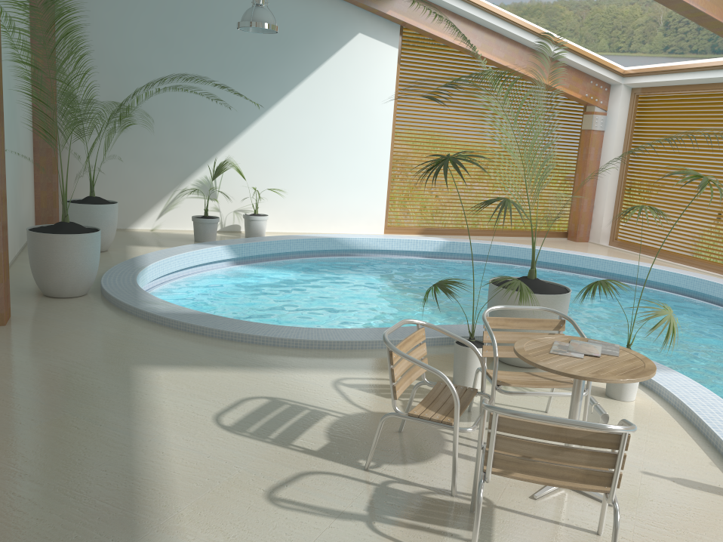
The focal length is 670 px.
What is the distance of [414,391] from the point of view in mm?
3967

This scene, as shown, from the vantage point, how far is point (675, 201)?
11.9 metres

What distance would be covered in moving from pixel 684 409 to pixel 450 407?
2077 millimetres

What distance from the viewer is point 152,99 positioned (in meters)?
10.5

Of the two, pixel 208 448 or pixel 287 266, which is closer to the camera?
pixel 208 448

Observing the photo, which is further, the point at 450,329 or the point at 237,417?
the point at 450,329

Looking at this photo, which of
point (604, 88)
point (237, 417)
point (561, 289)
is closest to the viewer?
point (237, 417)

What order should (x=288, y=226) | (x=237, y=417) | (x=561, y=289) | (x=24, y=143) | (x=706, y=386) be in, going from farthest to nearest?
(x=288, y=226) > (x=24, y=143) > (x=706, y=386) > (x=561, y=289) > (x=237, y=417)

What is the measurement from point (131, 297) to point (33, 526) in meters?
3.71

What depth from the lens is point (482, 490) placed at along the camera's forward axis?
2772mm

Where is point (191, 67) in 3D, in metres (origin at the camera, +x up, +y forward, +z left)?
(3.19, 10.55, 2.67)

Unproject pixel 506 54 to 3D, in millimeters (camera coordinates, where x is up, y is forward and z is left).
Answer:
(3858, 11939, -2593)

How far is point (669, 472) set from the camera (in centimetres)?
376

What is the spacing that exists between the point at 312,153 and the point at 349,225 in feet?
4.71

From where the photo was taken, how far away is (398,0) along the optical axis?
36.4ft

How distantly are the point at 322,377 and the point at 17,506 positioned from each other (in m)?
2.25

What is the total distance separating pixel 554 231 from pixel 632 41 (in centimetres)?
671

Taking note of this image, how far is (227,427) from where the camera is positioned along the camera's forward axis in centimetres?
394

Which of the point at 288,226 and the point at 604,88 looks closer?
the point at 288,226

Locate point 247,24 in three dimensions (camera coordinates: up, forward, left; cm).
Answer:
(294, 802, 136)

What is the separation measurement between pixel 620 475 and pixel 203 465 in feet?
6.70

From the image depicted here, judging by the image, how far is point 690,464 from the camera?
389cm

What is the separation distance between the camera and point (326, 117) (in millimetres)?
11431
